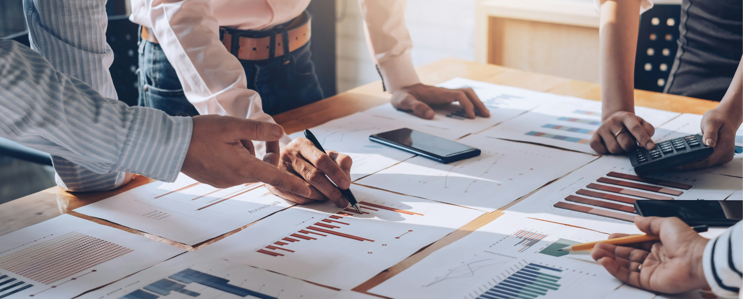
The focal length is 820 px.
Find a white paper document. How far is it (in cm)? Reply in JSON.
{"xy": [342, 237], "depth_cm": 87.5}
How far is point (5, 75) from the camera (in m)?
0.790
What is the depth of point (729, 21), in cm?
141.1
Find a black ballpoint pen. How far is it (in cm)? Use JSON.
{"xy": [342, 190], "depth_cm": 96.7}
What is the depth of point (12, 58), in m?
0.800
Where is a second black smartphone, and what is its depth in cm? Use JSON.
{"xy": [426, 145], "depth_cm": 115.3}
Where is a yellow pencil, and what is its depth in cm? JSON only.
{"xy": [623, 240], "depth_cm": 79.8}
